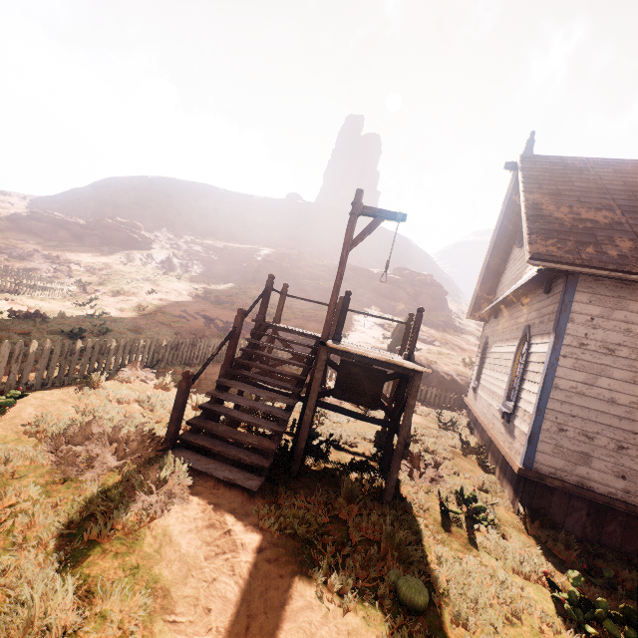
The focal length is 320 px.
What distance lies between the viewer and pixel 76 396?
22.0ft

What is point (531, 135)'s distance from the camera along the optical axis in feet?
36.9

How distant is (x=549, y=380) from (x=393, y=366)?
11.0 feet

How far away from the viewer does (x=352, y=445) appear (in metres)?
7.81

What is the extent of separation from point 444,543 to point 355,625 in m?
2.31

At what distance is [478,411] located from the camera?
12016mm

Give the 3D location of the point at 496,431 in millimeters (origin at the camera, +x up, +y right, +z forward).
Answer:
(-3082, 4890, 8766)

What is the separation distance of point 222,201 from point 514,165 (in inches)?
2581

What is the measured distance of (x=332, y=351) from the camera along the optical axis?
5.62m

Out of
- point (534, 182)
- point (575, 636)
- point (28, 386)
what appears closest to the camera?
point (575, 636)

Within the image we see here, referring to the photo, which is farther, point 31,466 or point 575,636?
point 31,466

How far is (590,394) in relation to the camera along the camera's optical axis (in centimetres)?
602

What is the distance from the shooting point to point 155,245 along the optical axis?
4741cm

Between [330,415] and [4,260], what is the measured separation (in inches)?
1460

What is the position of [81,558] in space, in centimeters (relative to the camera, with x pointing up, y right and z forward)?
(-224, -222, 298)

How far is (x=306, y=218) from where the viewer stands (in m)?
71.3

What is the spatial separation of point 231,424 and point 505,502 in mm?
6095

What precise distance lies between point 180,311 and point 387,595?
2399 centimetres

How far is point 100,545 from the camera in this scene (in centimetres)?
315

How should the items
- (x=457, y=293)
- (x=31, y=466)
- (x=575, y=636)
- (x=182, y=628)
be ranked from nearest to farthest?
(x=182, y=628) < (x=575, y=636) < (x=31, y=466) < (x=457, y=293)

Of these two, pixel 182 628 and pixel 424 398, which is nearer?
pixel 182 628

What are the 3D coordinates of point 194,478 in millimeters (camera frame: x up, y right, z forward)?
(-2323, -1813, 4660)

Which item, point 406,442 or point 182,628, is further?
point 406,442
